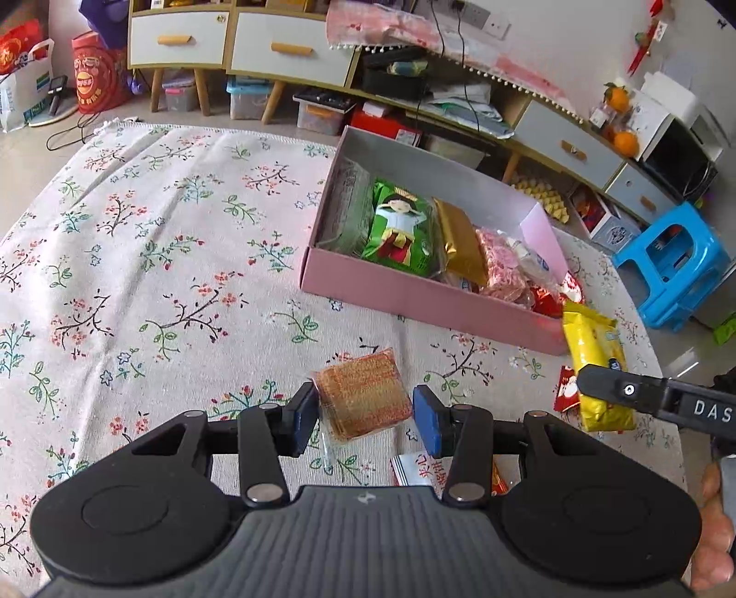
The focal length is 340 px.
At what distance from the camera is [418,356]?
0.801 ft

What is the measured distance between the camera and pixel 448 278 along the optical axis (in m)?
0.260

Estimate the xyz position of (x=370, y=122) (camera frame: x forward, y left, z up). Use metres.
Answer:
(0.945, -0.016, 0.588)

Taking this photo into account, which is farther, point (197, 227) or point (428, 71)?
point (428, 71)

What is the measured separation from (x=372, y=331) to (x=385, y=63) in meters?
0.884

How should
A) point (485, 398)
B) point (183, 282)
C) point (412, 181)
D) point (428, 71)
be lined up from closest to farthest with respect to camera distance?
point (183, 282) < point (485, 398) < point (412, 181) < point (428, 71)

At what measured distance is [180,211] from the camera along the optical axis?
0.835 feet

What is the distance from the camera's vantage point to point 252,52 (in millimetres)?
746

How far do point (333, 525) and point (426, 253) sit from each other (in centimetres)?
21.3

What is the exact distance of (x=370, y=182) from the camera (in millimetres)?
295

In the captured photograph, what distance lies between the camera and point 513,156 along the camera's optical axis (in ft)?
3.334

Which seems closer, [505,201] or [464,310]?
[464,310]

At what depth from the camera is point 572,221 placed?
1209 mm

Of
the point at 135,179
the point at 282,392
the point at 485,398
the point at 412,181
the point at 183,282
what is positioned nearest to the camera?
the point at 282,392

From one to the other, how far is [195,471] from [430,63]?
1121 mm

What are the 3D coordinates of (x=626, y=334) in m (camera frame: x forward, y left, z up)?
(0.354, -0.344, -0.028)

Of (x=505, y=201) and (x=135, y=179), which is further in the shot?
(x=505, y=201)

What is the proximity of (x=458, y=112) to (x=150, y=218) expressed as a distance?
37.16 inches

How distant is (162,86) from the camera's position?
32.37 inches

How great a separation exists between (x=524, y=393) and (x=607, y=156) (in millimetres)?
1167

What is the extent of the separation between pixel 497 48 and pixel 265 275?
1.097m

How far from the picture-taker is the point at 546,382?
0.267 metres

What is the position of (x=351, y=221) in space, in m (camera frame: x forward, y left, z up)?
(0.258, 0.010, 0.070)
